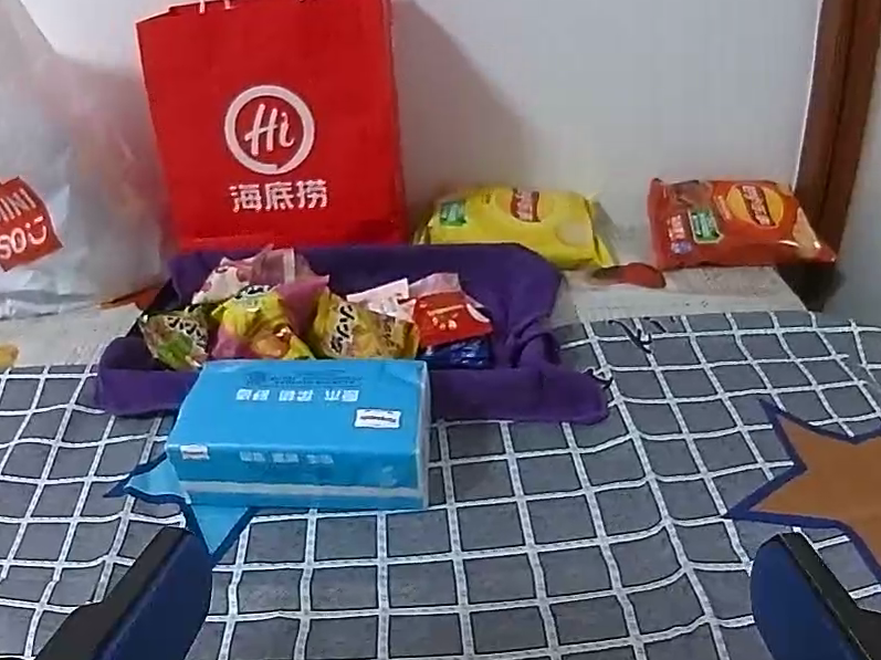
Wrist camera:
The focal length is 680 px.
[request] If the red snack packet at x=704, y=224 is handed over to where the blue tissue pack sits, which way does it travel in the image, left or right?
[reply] Left.
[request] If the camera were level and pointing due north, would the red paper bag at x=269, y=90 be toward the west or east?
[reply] West.
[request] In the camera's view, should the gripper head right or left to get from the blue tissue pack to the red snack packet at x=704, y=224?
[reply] Right.
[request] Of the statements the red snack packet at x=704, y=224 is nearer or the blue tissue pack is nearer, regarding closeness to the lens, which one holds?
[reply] The blue tissue pack is nearer.
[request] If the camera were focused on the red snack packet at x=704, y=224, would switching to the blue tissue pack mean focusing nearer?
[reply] Yes.
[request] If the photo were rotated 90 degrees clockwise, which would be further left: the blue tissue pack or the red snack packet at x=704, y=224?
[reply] The blue tissue pack.
